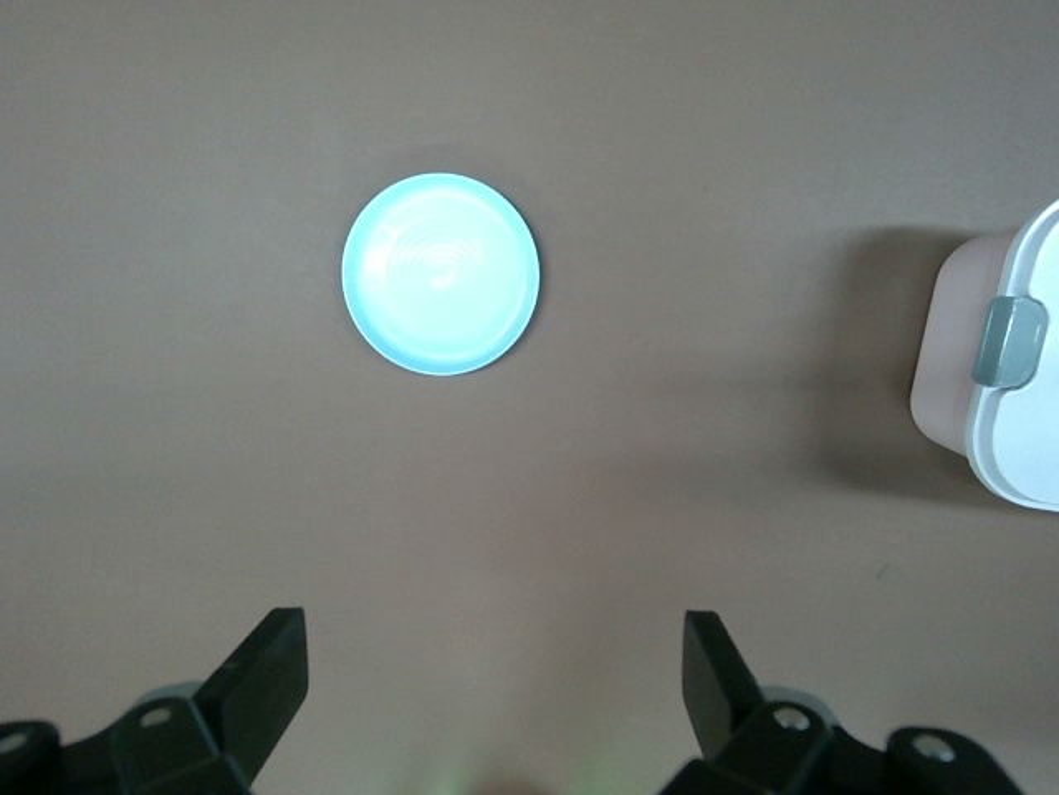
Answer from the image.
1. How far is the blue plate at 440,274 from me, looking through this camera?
60.8 centimetres
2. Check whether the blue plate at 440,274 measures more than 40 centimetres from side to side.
No
